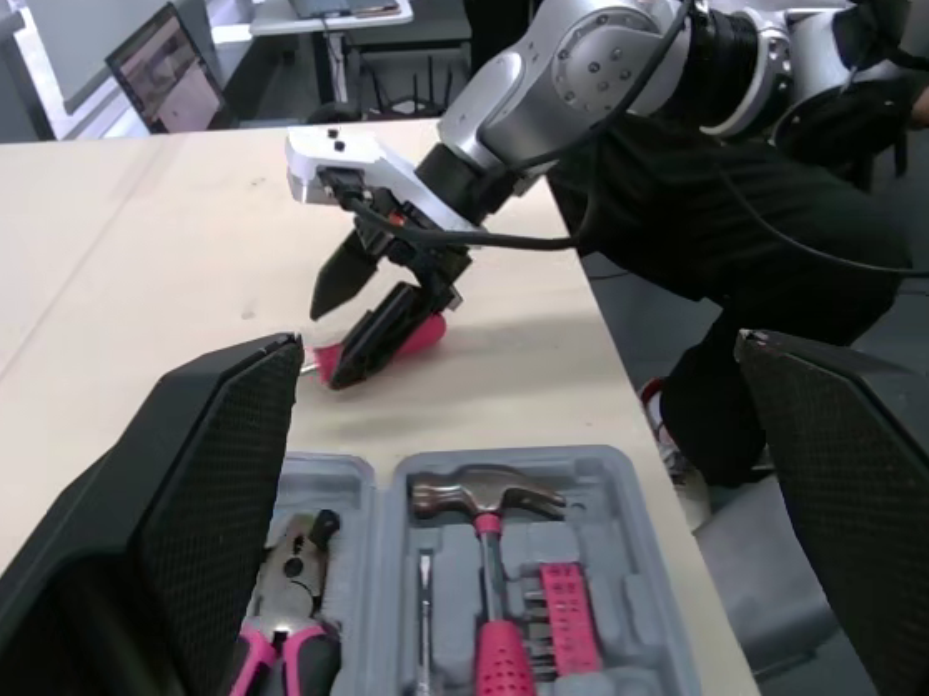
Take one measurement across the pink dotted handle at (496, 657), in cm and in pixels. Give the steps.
Actual size ≈ 1.9 cm
Endpoints: (478, 657), (526, 657)
Size in pixels = 526 − 478 = 48 px
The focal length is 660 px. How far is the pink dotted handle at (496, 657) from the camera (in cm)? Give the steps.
Distance from the camera = focal length × actual size / size in pixels = 660 × 1.9 / 48 = 26.1 cm
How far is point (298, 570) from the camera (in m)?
0.291
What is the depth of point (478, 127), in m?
0.344
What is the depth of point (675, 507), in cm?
32.7
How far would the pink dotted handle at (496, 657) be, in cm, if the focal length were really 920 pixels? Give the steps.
Distance from the camera = focal length × actual size / size in pixels = 920 × 1.9 / 48 = 36.4 cm
